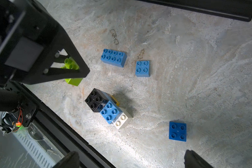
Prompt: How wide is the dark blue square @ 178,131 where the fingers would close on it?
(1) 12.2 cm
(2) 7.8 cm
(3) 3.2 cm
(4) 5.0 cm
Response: (3) 3.2 cm

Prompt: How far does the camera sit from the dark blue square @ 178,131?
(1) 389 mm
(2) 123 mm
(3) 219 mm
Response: (3) 219 mm

